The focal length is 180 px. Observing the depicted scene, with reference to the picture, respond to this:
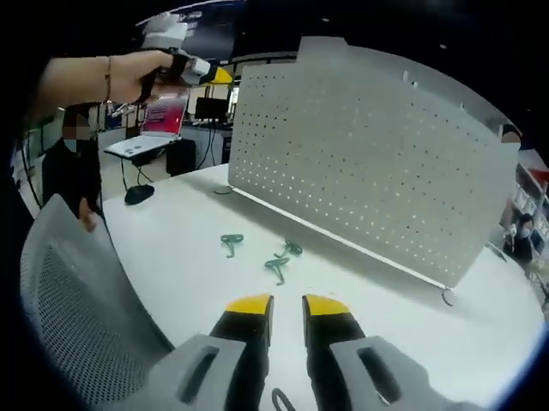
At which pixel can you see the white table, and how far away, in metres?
(171,256), 0.268 metres

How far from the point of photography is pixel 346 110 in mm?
304

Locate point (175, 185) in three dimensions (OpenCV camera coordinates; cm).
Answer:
(-35.2, -8.0, 50.2)

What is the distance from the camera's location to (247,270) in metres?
0.29

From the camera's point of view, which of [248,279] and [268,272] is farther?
[268,272]

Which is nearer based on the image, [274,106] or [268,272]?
[268,272]

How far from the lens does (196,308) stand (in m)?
0.20

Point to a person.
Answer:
(73,163)

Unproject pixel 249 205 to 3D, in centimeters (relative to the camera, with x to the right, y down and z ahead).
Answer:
(-9.6, -1.2, 47.5)

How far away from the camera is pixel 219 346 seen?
0.159 ft

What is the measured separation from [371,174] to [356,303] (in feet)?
0.80

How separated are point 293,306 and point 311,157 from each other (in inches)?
11.64

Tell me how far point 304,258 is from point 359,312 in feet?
0.48

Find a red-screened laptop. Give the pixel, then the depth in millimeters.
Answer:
(163, 120), 598 millimeters

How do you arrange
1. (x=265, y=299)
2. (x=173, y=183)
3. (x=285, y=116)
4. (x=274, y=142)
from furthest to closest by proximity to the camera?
(x=173, y=183)
(x=274, y=142)
(x=285, y=116)
(x=265, y=299)

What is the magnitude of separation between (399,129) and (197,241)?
1.440 ft

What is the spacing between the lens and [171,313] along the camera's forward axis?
0.590ft

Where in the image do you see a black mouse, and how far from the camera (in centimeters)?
(137, 194), 37.3 centimeters

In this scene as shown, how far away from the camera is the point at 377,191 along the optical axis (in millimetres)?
329

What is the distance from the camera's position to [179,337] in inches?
6.10

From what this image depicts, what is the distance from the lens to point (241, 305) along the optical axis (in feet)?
0.27
